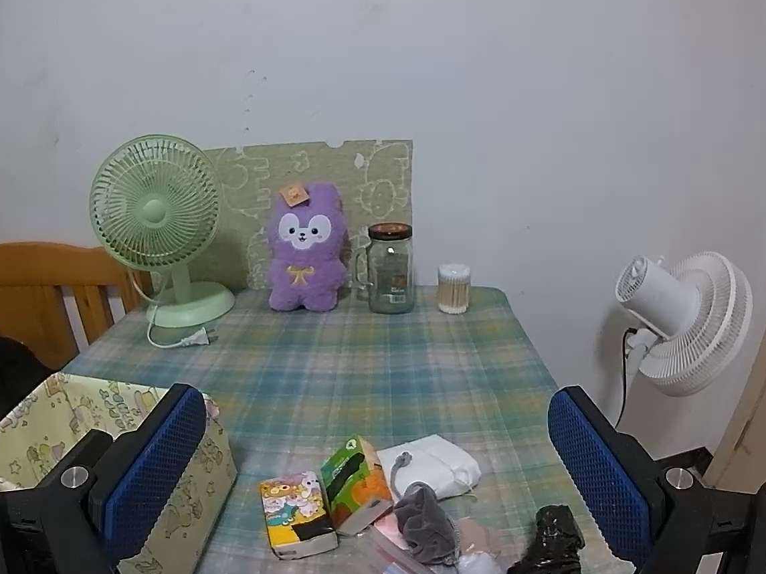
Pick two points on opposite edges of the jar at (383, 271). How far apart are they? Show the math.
True span ≈ 14.9 cm
Endpoints: (381, 223), (385, 313)
Span in the image = √((385 − 381)² + (313 − 223)²) = 90 px
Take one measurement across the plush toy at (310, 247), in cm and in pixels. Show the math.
True span ≈ 12.0 cm
Endpoints: (271, 247), (341, 247)
Span in the image = 341 − 271 = 70 px
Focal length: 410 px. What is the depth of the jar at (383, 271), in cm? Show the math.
Depth = focal length × true span ÷ span in the image = 410 × 14.9 ÷ 90 = 67.9 cm
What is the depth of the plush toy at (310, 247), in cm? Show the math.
Depth = focal length × true span ÷ span in the image = 410 × 12.0 ÷ 70 = 70.3 cm
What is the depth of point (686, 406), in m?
0.908
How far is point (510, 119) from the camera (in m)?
0.690
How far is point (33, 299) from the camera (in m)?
0.797
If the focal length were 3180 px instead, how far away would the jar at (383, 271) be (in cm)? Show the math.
Depth = focal length × true span ÷ span in the image = 3180 × 14.9 ÷ 90 = 526.5 cm
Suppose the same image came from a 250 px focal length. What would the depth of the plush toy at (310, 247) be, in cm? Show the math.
Depth = focal length × true span ÷ span in the image = 250 × 12.0 ÷ 70 = 42.9 cm
